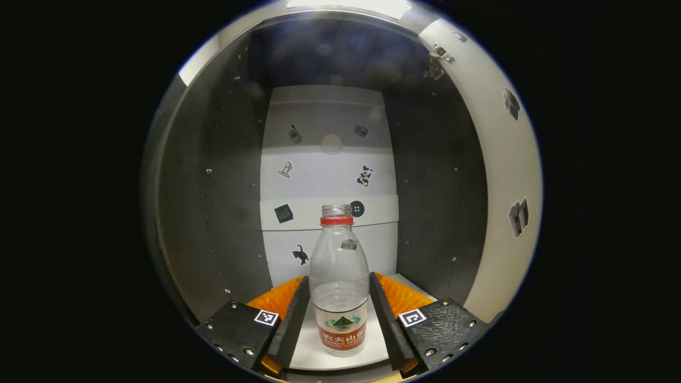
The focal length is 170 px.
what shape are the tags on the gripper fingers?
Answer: They are square, with black and white patterns.
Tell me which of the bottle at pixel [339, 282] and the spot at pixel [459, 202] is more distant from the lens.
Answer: The spot at pixel [459, 202]
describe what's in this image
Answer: A fisheye view shows a clear, open plastic bottle with a red and white label between two black and orange gripper fingers, with dark panels on both sides and a white surface with small dark pictures behind it.
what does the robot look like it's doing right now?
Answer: It looks like the gripper is grasping or about to grasp the item between its jaws.
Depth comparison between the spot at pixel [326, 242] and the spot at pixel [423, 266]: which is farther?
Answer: The spot at pixel [423, 266]
